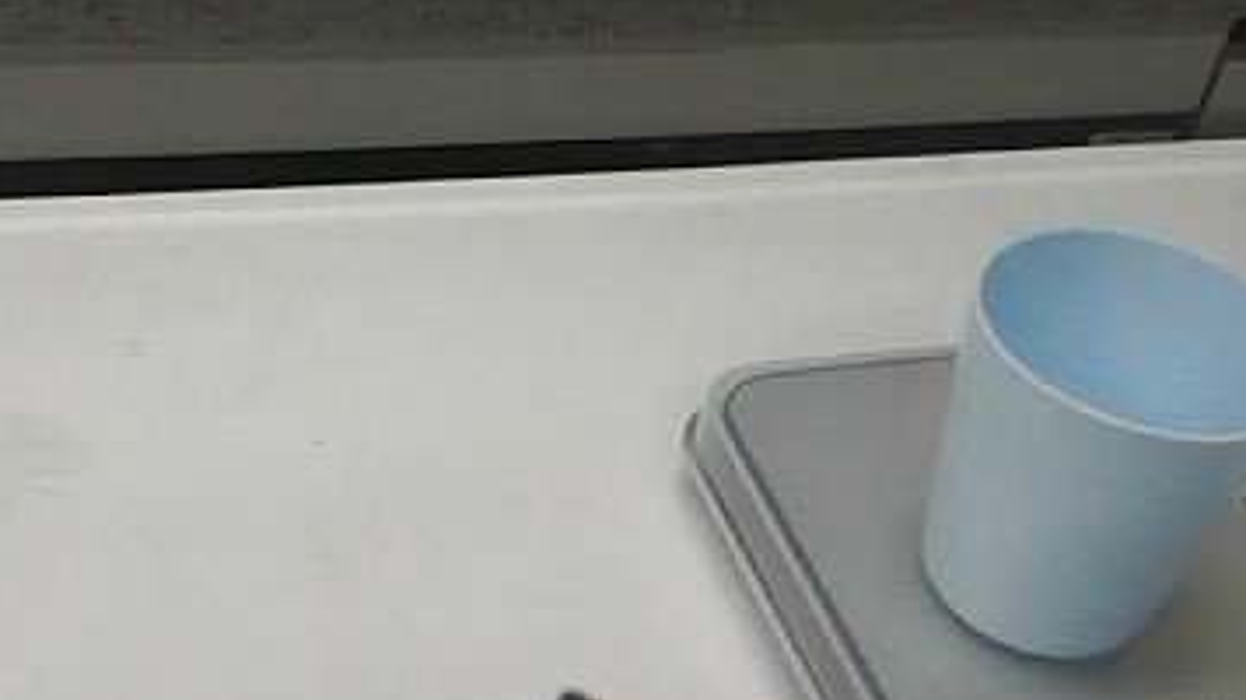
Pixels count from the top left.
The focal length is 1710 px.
Stitching this image onto the right end of a panorama, would the cup sit nearer the stitch line than the far edge?
no

Would lifting the cup straight up in the picture leave it on the left side of the image?
no

